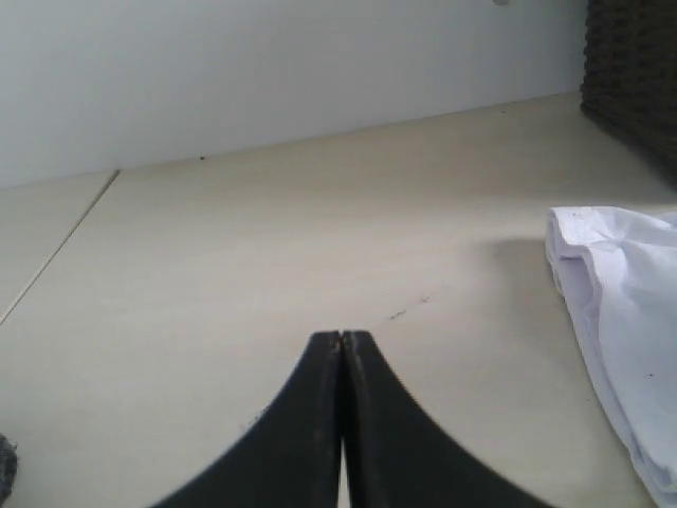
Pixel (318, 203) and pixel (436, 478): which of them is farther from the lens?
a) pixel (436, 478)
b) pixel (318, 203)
b
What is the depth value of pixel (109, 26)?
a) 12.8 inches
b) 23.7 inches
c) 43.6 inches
b
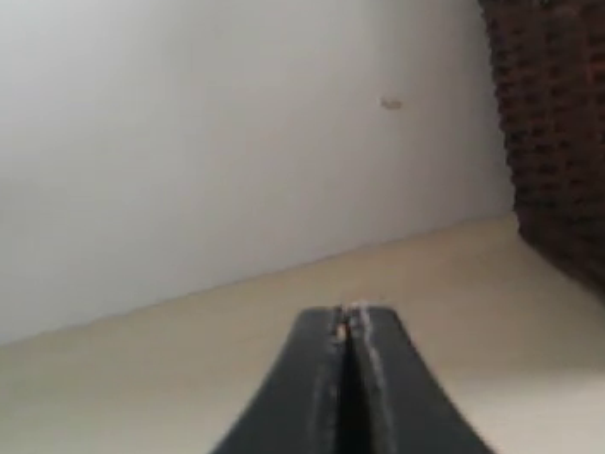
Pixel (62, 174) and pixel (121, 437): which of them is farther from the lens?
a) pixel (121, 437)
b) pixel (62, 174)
b
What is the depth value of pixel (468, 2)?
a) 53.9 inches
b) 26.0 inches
b
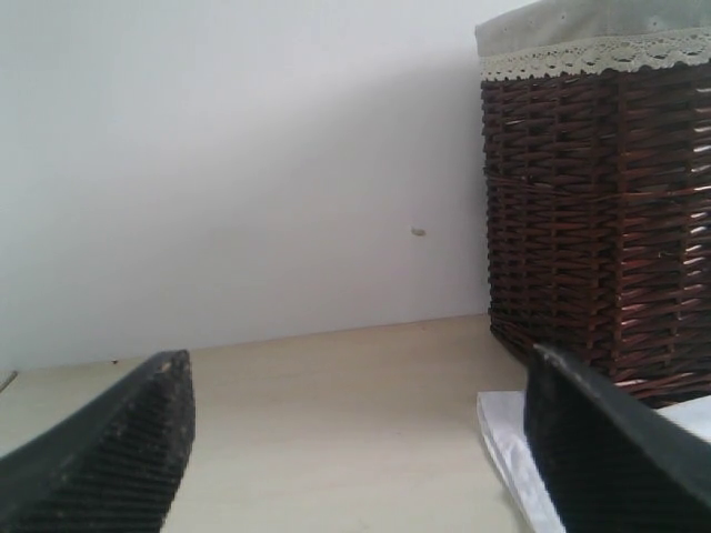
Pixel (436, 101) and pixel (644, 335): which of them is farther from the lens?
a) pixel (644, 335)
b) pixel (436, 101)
b
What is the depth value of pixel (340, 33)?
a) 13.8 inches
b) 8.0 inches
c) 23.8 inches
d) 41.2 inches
c
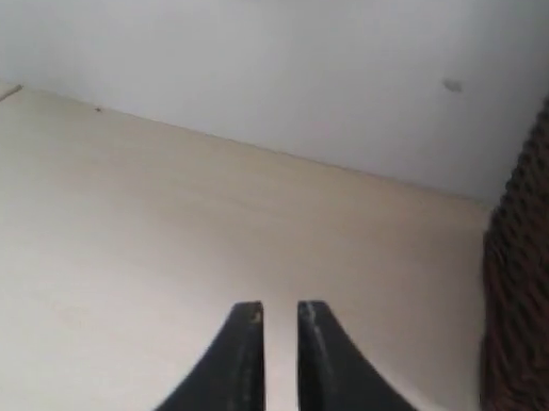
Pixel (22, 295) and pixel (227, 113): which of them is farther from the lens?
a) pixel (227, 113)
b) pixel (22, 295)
a
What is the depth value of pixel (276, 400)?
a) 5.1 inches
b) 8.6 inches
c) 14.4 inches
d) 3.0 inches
c
